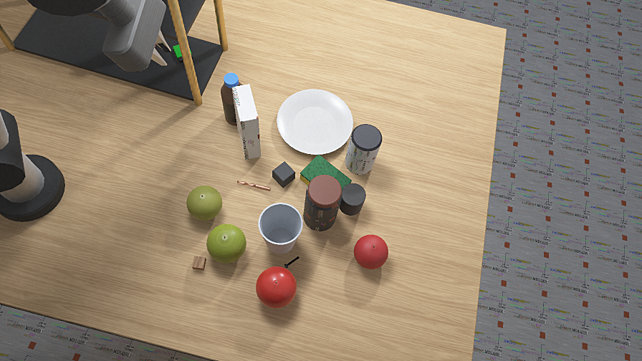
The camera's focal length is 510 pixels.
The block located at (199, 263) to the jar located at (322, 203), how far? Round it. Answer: 29 cm or so.
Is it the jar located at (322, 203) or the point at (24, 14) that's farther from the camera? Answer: That would be the point at (24, 14).
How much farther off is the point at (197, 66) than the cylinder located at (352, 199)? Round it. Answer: The gap is 17 cm.
